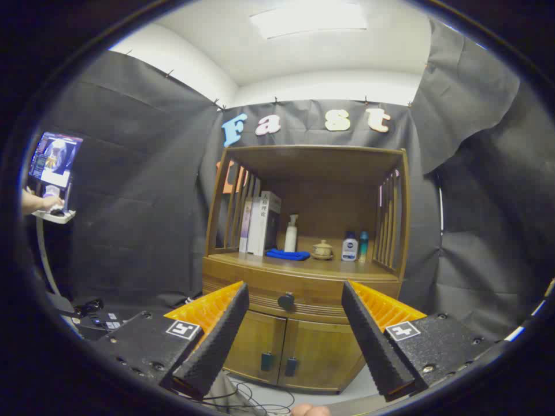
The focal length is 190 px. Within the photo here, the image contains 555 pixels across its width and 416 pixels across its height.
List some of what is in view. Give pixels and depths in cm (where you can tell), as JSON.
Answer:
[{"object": "screen", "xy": [55, 160]}, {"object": "wooden cabinet", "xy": [303, 271], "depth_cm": 45.5}, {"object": "drawer", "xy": [295, 297], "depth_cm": 39.3}]

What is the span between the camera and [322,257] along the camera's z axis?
2.142ft

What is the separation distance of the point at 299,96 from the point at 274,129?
0.530 metres

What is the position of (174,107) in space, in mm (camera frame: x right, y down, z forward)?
(-870, -923, 1108)

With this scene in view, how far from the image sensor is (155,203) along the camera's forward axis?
40.72 inches

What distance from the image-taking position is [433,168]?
724 millimetres

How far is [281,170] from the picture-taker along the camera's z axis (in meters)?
0.706

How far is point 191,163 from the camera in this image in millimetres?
1283

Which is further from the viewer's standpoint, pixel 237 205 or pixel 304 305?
pixel 237 205

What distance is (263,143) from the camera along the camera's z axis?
1331 millimetres

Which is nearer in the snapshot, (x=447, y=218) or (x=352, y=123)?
(x=447, y=218)

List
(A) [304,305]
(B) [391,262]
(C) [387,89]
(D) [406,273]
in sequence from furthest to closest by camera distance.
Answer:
(C) [387,89]
(D) [406,273]
(B) [391,262]
(A) [304,305]

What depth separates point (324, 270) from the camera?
469mm

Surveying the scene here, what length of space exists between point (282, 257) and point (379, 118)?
121.8cm

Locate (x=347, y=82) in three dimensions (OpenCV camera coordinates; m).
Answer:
(0.736, -1.688, 1.544)

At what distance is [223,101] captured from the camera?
5.447 ft

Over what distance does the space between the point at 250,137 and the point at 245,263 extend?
1237mm

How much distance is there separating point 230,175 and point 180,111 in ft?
2.662
